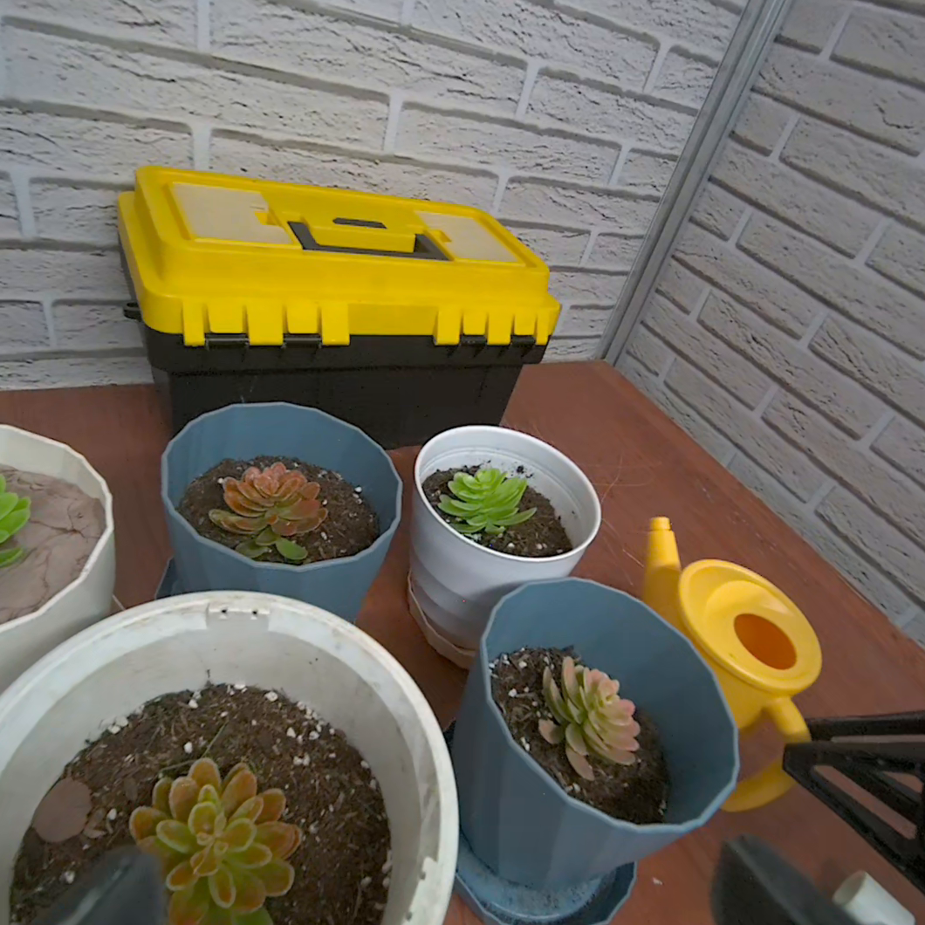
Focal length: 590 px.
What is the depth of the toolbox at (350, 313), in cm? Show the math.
Physical size ~ 34.3 cm
Edges: (135, 296), (552, 329)
Apparent size = sqrt((552 - 135)**2 + (329 - 296)**2) = 418 px
Depth = focal length * physical size / apparent size = 590 * 34.3 / 418 = 48.4 cm
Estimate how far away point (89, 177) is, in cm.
49.6
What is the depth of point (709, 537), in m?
0.64
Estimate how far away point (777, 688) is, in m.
0.35
